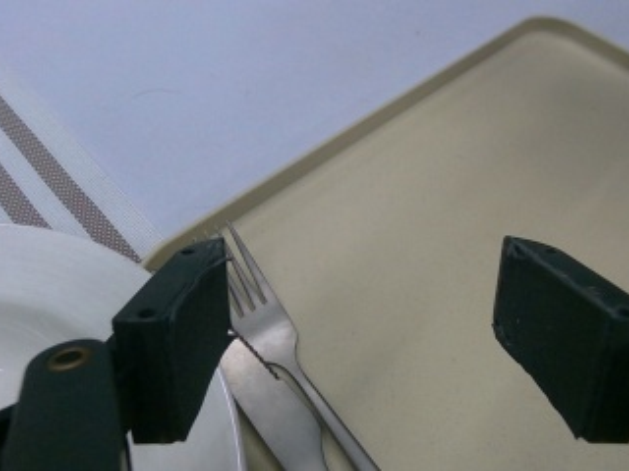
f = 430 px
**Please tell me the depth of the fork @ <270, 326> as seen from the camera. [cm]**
18.8 cm

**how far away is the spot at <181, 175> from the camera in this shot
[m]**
0.238 m

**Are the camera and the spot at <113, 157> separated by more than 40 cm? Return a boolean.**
false

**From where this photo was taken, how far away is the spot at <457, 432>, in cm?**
16.9 cm

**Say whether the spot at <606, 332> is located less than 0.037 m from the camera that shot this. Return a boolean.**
false

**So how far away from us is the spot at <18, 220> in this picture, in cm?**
21.5 cm

